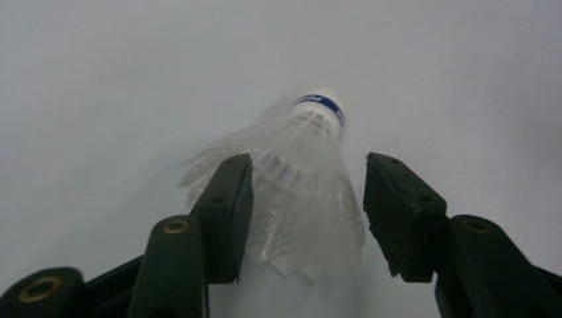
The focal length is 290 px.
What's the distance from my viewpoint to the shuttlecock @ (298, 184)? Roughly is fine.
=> 12cm
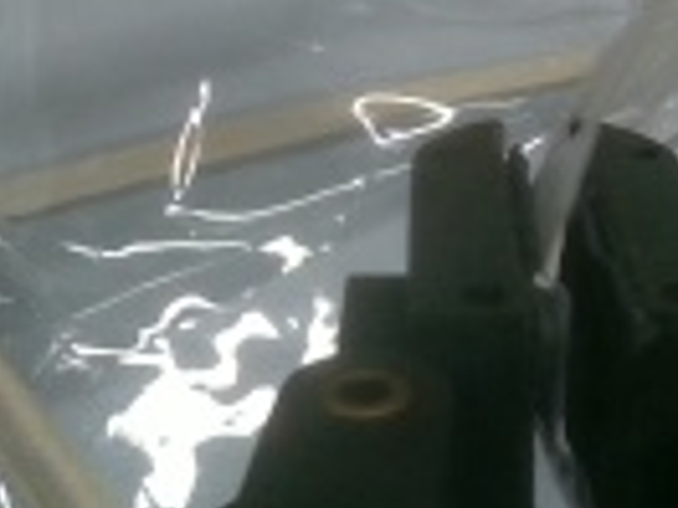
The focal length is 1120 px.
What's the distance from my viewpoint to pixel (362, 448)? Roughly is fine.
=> 7cm
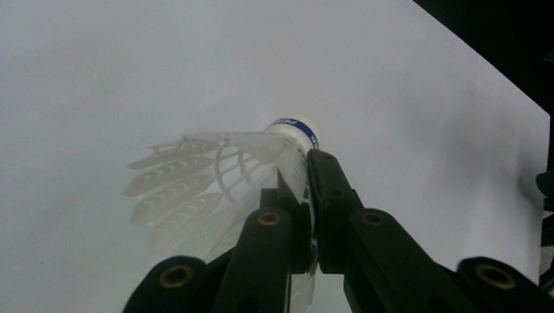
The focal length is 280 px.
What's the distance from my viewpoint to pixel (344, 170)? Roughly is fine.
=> 21cm
